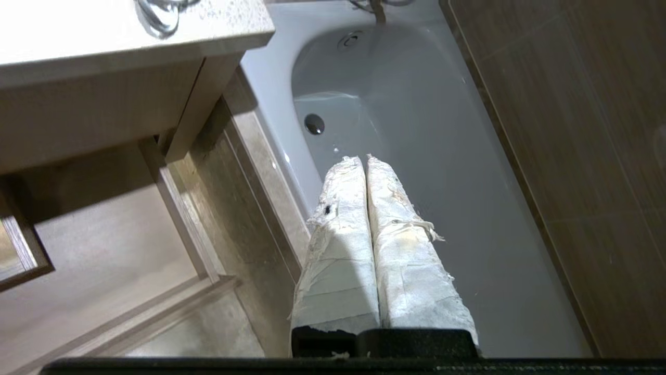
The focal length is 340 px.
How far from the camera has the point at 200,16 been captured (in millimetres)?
356

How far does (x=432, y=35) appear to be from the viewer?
3.139 feet

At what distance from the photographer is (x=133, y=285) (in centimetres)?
72.6

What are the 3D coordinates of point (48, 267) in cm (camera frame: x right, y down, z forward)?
(-56.6, 15.7, 65.4)

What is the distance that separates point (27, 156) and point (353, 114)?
883 millimetres

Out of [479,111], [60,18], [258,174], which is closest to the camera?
[60,18]

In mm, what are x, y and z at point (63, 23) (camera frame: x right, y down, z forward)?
(-238, -144, 292)

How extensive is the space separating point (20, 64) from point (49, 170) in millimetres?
525

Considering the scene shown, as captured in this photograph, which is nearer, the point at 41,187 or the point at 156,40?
the point at 156,40

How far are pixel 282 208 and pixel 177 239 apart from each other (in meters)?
0.341

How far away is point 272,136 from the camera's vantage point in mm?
619

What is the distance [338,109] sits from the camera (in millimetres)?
1146

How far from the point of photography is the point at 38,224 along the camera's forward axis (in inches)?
26.05

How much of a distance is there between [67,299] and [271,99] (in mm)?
568

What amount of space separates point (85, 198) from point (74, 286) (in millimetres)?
180

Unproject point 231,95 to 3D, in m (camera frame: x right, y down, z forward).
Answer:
(-0.189, -0.167, 0.606)

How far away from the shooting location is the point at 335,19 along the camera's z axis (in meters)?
0.781

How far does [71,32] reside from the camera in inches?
11.62

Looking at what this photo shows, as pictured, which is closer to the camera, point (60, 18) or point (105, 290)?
point (60, 18)

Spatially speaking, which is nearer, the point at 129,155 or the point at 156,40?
the point at 156,40

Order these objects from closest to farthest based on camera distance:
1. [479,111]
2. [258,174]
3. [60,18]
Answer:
[60,18], [258,174], [479,111]

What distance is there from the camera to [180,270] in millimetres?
782

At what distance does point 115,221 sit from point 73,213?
0.077m
